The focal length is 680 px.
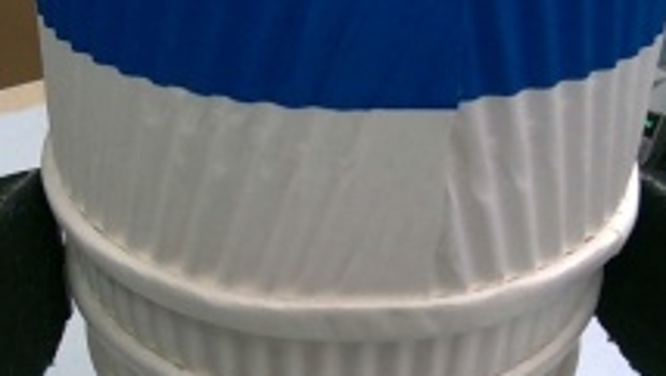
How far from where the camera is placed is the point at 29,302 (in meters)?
0.083

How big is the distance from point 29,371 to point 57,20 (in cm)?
4.7

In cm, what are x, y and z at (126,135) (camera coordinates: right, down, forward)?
(-1.8, -0.5, 5.9)

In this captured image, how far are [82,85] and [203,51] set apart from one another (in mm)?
15

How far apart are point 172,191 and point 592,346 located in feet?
1.065

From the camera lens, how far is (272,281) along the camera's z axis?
60 millimetres

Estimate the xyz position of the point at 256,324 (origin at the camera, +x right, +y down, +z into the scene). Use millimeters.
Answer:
(-7, 13, 61)

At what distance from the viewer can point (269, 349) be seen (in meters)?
0.063

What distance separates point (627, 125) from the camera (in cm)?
6.8

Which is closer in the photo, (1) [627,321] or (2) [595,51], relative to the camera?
(2) [595,51]

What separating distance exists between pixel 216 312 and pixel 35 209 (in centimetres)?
3.9

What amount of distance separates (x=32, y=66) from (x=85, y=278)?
1.998 metres

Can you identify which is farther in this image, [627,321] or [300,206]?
[627,321]

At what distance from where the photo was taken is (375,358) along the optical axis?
0.063 metres

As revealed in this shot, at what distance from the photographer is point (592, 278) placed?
0.077m

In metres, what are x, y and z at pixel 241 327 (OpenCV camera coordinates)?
(-0.008, 0.013, 0.061)

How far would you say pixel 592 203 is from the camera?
6.8cm

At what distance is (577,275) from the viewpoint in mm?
69

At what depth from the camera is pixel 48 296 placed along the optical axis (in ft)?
0.291
